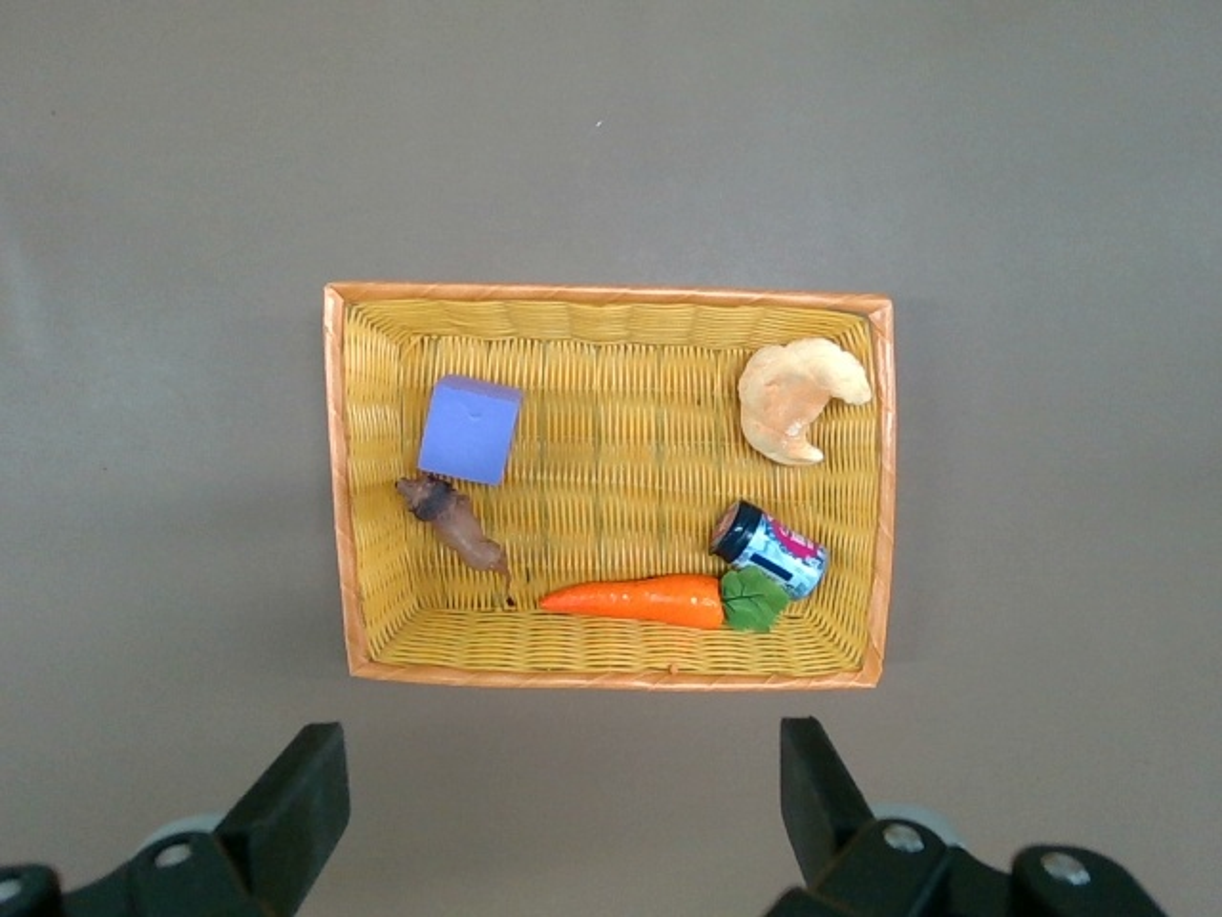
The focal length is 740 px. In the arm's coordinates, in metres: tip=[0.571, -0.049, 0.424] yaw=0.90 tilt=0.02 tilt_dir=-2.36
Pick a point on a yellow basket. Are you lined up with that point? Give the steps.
Yellow basket: pixel (631, 459)
Spot straight below the gripper: (605, 477)
Error right in the picture ~ 0.019 m
Error up in the picture ~ 0.014 m
Picture right, in the arm's axes = (cos(yaw), sin(yaw)) = (cos(0.90), sin(0.90)) = (0.622, 0.783)
Picture up, in the arm's axes = (-sin(yaw), cos(yaw)) = (-0.783, 0.622)
Move = error right * picture right + error up * picture up = 0.019 * (0.622, 0.783) + 0.014 * (-0.783, 0.622) = (0.001, 0.024) m
Target = tip + move = (0.571, -0.049) + (0.001, 0.024) = (0.572, -0.025) m
Distance to move = sqrt(0.001**2 + 0.024**2) = 0.024 m
Lined up (within 0.02 m)? 0.024 >= 0.02, so no
